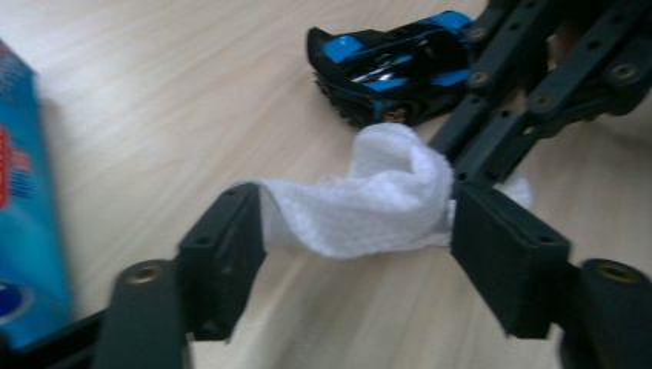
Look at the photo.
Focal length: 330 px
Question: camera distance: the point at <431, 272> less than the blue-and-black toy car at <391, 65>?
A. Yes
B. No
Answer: A

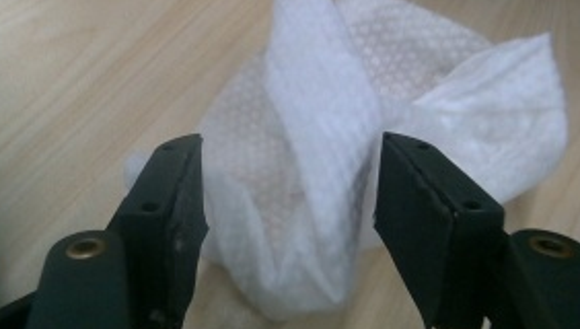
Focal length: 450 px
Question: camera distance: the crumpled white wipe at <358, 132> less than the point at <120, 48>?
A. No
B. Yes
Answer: B

